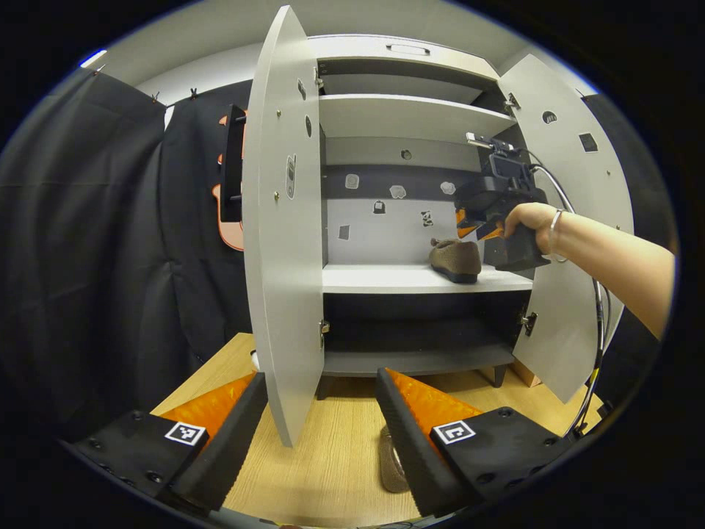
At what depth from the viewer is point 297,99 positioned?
0.239 meters

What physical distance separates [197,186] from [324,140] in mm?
591

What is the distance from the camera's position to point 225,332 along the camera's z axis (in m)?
0.898

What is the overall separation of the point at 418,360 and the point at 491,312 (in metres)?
0.325

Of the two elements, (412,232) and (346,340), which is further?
(412,232)

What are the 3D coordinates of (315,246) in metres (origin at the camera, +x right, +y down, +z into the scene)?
(-0.061, -0.034, 0.383)

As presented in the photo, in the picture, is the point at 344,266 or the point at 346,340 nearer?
the point at 346,340

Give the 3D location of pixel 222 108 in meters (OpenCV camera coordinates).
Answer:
(-0.579, -0.860, 0.749)

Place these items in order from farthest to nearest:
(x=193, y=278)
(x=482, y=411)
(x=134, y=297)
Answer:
1. (x=193, y=278)
2. (x=134, y=297)
3. (x=482, y=411)

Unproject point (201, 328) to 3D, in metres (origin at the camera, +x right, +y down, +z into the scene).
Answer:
(-0.637, 0.312, 0.819)

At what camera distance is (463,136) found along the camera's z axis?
0.586 meters

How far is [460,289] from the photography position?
45.1 cm

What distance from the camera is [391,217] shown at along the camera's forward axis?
739mm

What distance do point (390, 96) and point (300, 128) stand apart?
1.040 feet

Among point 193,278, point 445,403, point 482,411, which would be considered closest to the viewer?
point 445,403

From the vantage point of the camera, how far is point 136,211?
598mm

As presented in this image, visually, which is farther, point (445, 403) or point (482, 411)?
point (482, 411)

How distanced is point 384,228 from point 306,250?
47.1 centimetres

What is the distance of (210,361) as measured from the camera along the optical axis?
58.6cm

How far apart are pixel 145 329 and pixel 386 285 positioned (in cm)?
87.8

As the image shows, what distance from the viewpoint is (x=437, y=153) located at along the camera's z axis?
0.688 m

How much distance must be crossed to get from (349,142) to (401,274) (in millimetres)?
513

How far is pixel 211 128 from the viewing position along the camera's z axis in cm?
75.1
